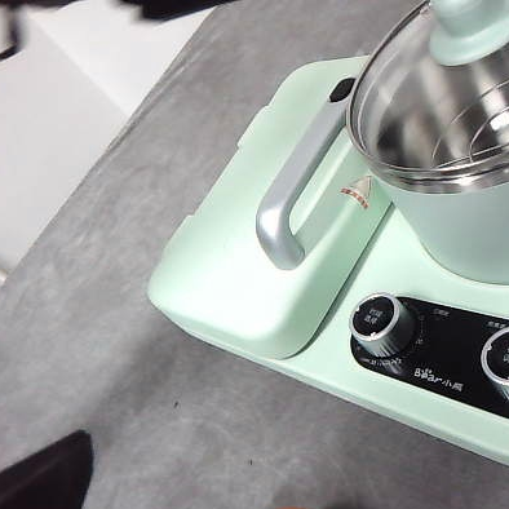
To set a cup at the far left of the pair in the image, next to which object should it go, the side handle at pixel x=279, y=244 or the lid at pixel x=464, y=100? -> the side handle
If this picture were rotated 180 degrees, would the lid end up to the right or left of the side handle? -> left
